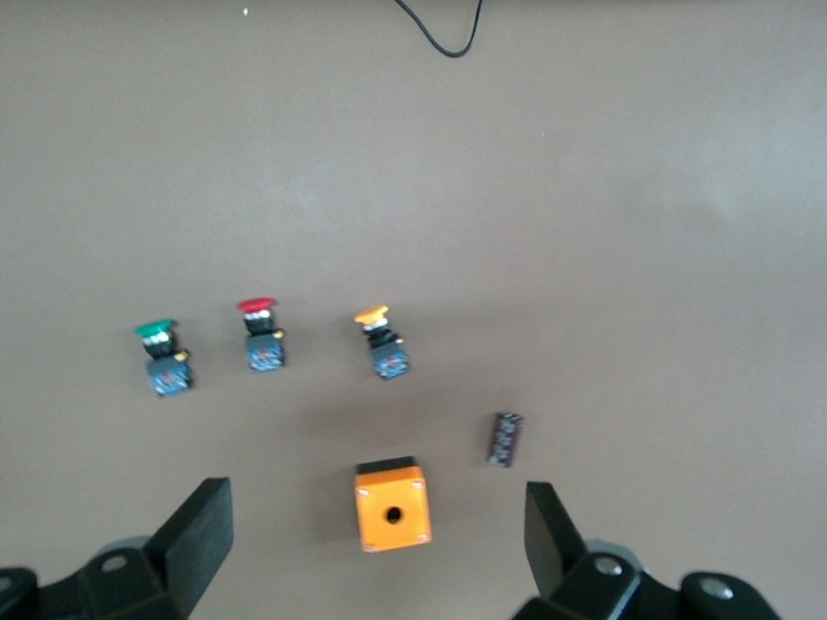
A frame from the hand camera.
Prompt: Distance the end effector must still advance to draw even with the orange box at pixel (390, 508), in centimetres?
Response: 37.8

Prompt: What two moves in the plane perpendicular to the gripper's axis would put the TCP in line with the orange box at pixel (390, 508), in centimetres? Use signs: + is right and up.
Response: -1.5, -20.7

